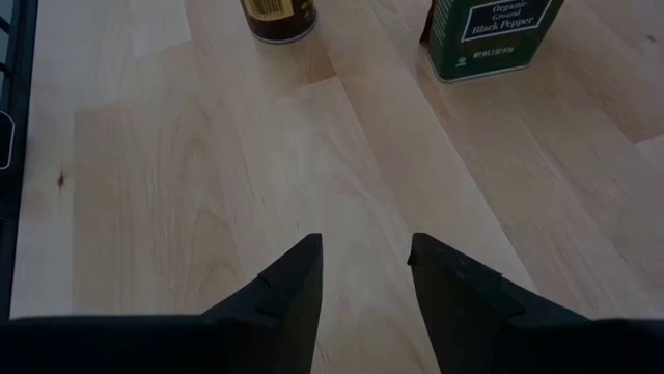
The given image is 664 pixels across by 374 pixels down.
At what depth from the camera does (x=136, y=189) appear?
193 millimetres

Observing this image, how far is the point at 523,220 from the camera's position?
6.53 inches

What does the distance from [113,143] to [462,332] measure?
0.732ft

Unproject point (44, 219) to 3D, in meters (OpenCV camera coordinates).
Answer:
(-0.166, 0.018, 0.190)

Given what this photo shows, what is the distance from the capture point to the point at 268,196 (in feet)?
0.603

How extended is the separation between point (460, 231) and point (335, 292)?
6.8cm

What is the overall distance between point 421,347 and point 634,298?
9.7 cm

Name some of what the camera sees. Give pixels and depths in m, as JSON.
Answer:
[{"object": "green pepper tin", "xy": [496, 37], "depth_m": 0.180}]

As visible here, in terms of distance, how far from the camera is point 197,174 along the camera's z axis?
194 mm

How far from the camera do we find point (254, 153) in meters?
0.196

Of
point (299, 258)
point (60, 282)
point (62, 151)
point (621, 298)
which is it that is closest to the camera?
point (299, 258)

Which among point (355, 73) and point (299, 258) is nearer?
point (299, 258)

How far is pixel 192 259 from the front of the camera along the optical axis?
0.173 metres

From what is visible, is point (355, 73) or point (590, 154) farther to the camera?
point (355, 73)

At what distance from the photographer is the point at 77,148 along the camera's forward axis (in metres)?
0.210

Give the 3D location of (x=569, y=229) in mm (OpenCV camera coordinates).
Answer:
(114, 20, 162)

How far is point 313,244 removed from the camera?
0.306 ft

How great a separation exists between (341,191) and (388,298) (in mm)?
59
